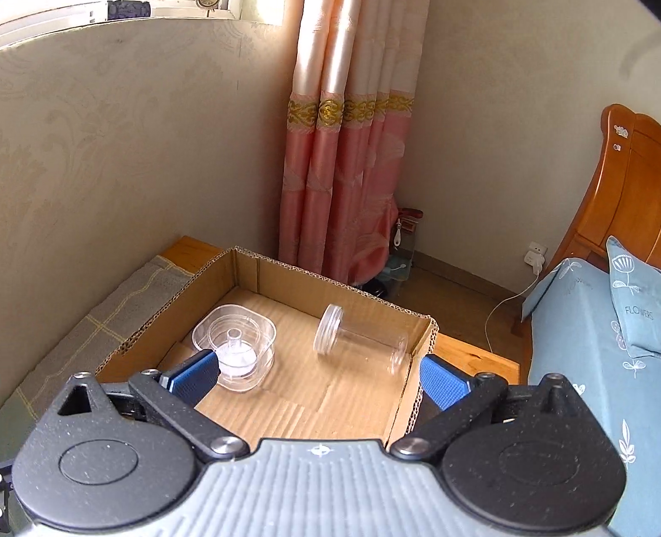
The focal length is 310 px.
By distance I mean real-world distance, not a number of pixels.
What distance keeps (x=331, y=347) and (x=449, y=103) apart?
1067 mm

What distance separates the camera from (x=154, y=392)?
0.071m

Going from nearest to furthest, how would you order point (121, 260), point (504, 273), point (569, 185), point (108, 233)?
point (108, 233) → point (121, 260) → point (569, 185) → point (504, 273)

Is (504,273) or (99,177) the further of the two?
(504,273)

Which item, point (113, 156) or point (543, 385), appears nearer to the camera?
point (543, 385)

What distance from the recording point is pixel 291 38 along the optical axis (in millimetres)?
522

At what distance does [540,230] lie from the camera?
108.7 centimetres

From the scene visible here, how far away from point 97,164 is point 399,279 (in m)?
1.000

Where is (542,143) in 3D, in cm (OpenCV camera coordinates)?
(79.6, -47.5, 90.9)

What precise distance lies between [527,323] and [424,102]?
3.050 ft

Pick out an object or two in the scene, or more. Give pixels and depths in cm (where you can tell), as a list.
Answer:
- cardboard box (326,284): 34.2 cm
- bed (591,329)
- pink curtain (339,182)
- clear square container (236,346)
- clear jar (360,342)

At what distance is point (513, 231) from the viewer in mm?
1147

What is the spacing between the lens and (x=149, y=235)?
1.392 feet

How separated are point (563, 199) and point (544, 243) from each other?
0.215m

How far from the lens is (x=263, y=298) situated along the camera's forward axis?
15.29 inches

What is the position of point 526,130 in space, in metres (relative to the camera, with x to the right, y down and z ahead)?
(0.728, -0.519, 0.916)

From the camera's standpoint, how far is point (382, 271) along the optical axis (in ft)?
3.672

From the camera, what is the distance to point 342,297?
1.123ft
